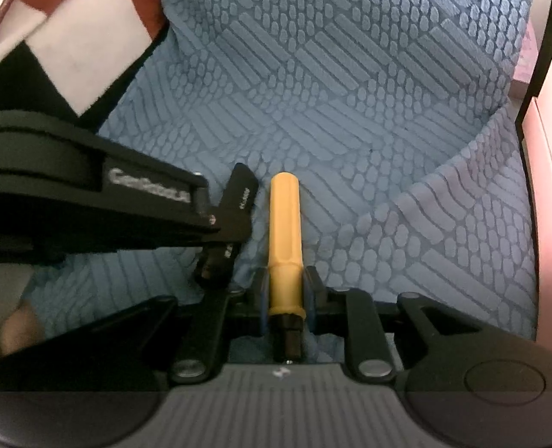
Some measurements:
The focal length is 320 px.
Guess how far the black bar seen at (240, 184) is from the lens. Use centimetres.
About 20.5 centimeters.
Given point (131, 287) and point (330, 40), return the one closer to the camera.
Point (131, 287).
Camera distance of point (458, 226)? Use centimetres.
About 17.9 centimeters.
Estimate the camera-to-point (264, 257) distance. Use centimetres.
About 18.6 centimeters.
